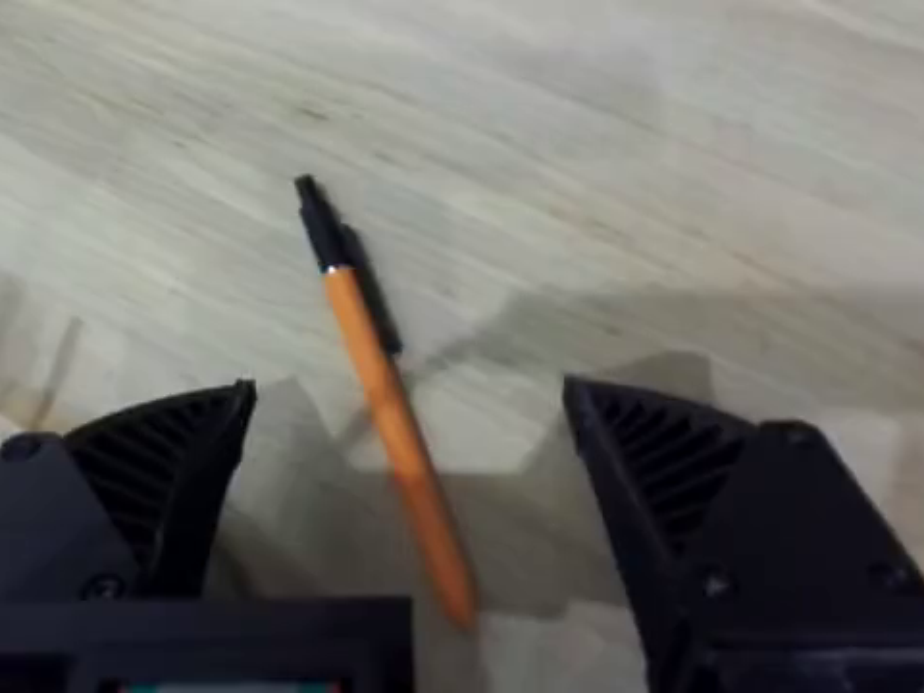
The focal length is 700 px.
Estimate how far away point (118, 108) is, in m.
0.255
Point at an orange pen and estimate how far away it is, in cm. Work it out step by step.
Position in the image: (397, 426)
Opposite edges: (307, 176), (467, 628)
Size in pixels = √((467 - 307)² + (628 - 176)²) = 479 px
Real size ≈ 14.7 cm
Distance from the camera = focal length · real size / size in pixels = 700 · 14.7 / 479 = 21.5 cm
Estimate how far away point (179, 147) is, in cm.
24.7
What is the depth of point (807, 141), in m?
0.197
